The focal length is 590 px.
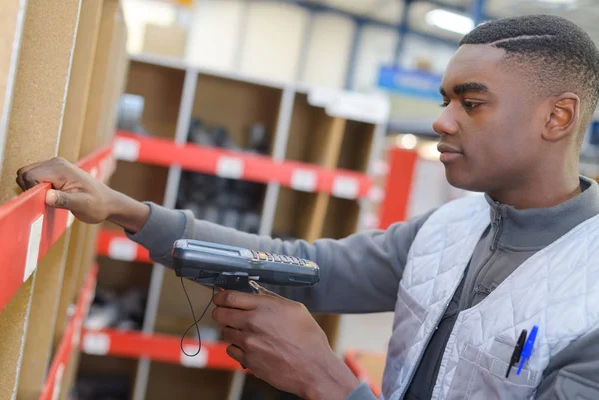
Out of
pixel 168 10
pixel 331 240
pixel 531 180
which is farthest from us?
pixel 168 10

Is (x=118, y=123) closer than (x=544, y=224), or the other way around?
(x=544, y=224)

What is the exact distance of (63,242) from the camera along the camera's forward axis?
4.23ft

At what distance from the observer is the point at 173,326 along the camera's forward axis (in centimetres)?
356

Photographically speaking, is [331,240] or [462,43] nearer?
[462,43]

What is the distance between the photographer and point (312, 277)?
1.16 metres

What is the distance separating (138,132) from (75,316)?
1490mm

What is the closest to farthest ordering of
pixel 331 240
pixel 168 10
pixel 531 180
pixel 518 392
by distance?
pixel 518 392 < pixel 531 180 < pixel 331 240 < pixel 168 10

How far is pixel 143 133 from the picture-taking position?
3293 mm

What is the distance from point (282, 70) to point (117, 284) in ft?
38.0

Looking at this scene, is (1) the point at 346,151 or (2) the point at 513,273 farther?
(1) the point at 346,151

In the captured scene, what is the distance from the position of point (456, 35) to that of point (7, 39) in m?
15.0

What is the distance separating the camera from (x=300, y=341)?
3.73 feet

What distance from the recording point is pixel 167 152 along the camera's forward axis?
3.10 metres

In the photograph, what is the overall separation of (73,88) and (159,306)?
109 inches

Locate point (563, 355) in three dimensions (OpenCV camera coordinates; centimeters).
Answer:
(47, 27, 104)

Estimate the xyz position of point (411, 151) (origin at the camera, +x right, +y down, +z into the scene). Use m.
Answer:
(1.12, -0.48, 5.89)

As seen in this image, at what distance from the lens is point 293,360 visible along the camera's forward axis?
3.72 feet

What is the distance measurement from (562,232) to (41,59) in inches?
41.5

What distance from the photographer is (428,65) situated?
951 cm

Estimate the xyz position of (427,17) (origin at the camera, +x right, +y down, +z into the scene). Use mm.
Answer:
(2932, -4164, 13516)

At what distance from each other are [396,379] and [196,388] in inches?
102

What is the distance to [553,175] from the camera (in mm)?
1275
